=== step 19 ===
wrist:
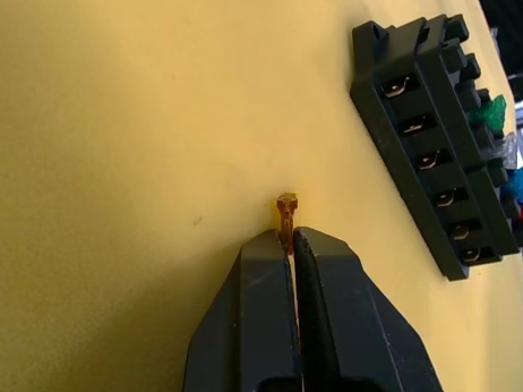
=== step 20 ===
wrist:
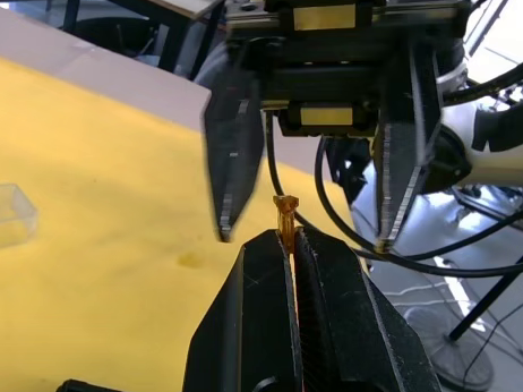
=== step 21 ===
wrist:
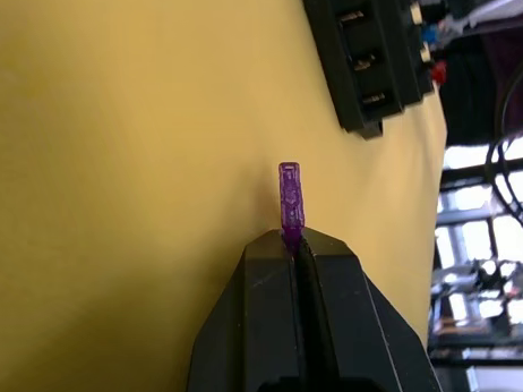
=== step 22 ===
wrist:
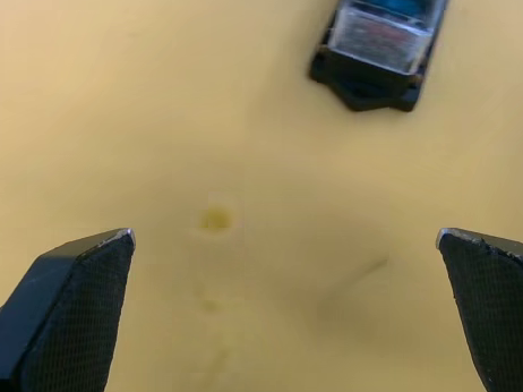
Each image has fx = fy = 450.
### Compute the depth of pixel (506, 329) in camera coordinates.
7.9 centimetres.

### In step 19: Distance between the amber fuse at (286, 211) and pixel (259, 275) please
3.0 centimetres.

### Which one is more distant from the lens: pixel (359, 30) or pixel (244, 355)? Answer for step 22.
Pixel (359, 30).

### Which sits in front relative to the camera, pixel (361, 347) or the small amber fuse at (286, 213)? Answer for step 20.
Pixel (361, 347).

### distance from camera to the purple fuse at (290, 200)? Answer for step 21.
9.8 centimetres.

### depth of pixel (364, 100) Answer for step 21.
16.4 centimetres.

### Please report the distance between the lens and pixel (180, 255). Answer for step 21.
7.7 centimetres.

